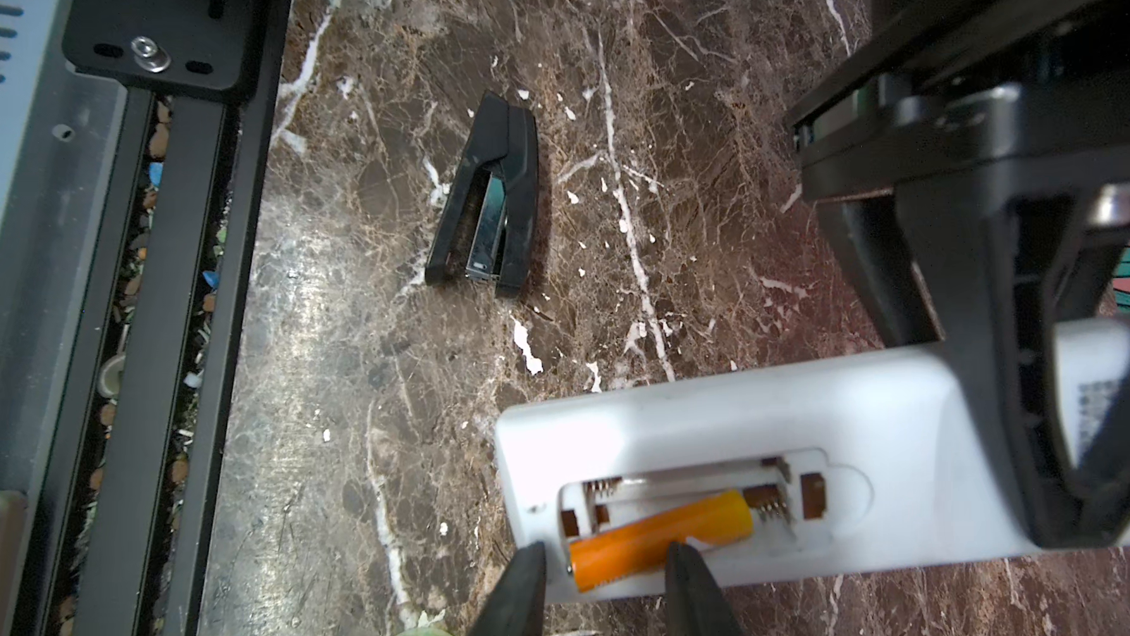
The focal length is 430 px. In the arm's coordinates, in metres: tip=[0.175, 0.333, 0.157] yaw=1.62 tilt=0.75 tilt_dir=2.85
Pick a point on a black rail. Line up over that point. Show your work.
Black rail: pixel (184, 328)
Where the gripper would land: (596, 569)
Offset right in the image: about -0.159 m
Offset up in the image: about 0.073 m
Image right, in the arm's axes = (cos(yaw), sin(yaw)) = (cos(1.62), sin(1.62)) = (-0.049, 0.999)
Image up, in the arm's axes = (-sin(yaw), cos(yaw)) = (-0.999, -0.049)
Move = offset right * image right + offset up * image up = -0.159 * (-0.049, 0.999) + 0.073 * (-0.999, -0.049) = (-0.065, -0.162) m
Goal = tip + move = (0.175, 0.333) + (-0.065, -0.162) = (0.110, 0.171) m
Length of the move = sqrt((-0.065)^2 + (-0.162)^2) = 0.175 m
Lined up to begin with (within 0.02 m)? 0.175 >= 0.02, so no
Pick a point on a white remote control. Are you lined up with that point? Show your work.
White remote control: pixel (723, 420)
Where the gripper would land: (596, 569)
Offset right in the image: about 0.024 m
Offset up in the image: about 0.030 m
Image right, in the arm's axes = (cos(yaw), sin(yaw)) = (cos(1.62), sin(1.62)) = (-0.049, 0.999)
Image up, in the arm's axes = (-sin(yaw), cos(yaw)) = (-0.999, -0.049)
Move = offset right * image right + offset up * image up = 0.024 * (-0.049, 0.999) + 0.030 * (-0.999, -0.049) = (-0.031, 0.023) m
Goal = tip + move = (0.175, 0.333) + (-0.031, 0.023) = (0.144, 0.356) m
Length of the move = sqrt((-0.031)^2 + 0.023^2) = 0.039 m
Lined up (within 0.02 m)? 0.039 >= 0.02, so no
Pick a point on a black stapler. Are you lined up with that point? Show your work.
Black stapler: pixel (489, 197)
Where the gripper would land: (596, 569)
Offset right in the image: about -0.025 m
Offset up in the image: about 0.142 m
Image right, in the arm's axes = (cos(yaw), sin(yaw)) = (cos(1.62), sin(1.62)) = (-0.049, 0.999)
Image up, in the arm's axes = (-sin(yaw), cos(yaw)) = (-0.999, -0.049)
Move = offset right * image right + offset up * image up = -0.025 * (-0.049, 0.999) + 0.142 * (-0.999, -0.049) = (-0.141, -0.032) m
Goal = tip + move = (0.175, 0.333) + (-0.141, -0.032) = (0.034, 0.301) m
Length of the move = sqrt((-0.141)^2 + (-0.032)^2) = 0.145 m
Lined up (within 0.02 m)? 0.145 >= 0.02, so no
